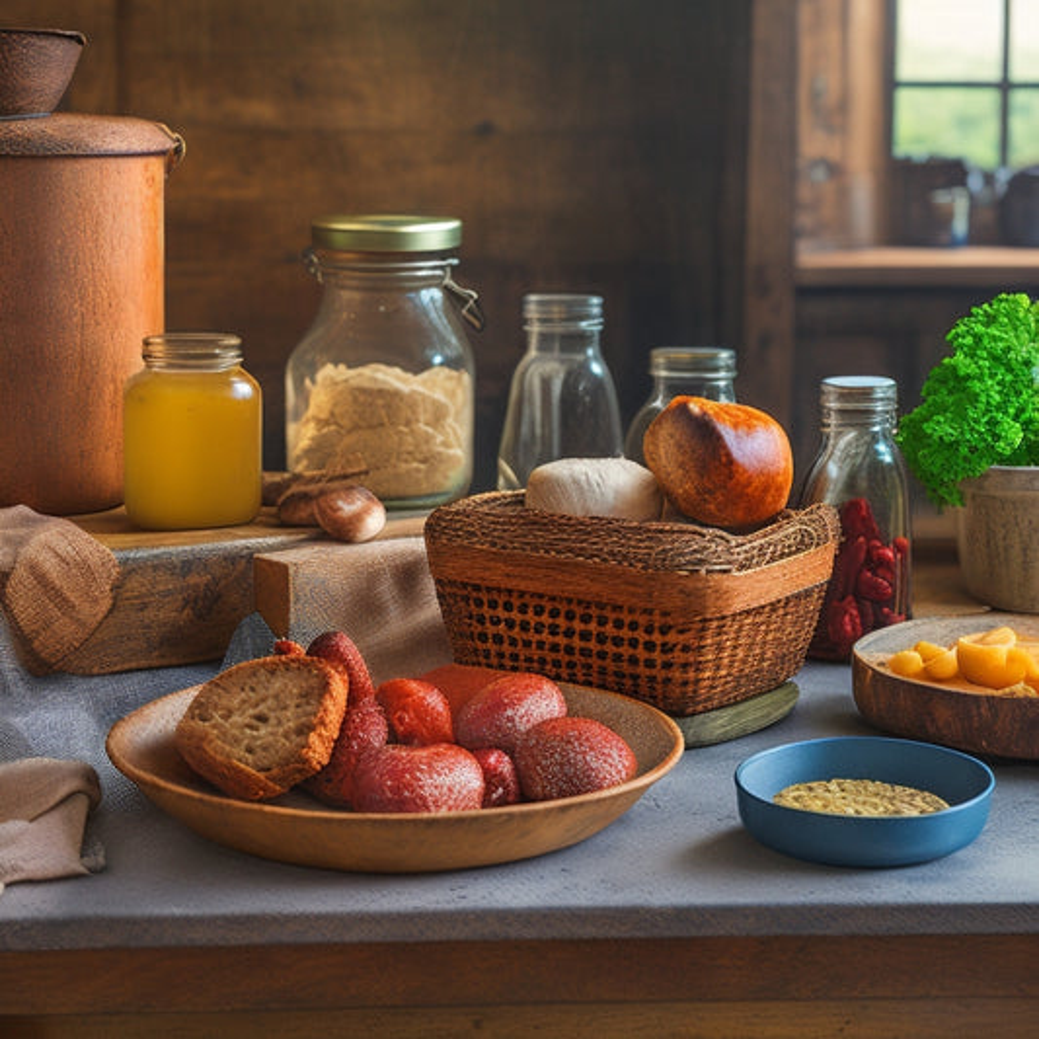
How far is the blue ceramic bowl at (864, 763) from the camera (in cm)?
114.2
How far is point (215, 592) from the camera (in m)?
1.413
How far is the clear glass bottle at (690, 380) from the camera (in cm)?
150.7
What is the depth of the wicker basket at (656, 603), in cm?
129.6
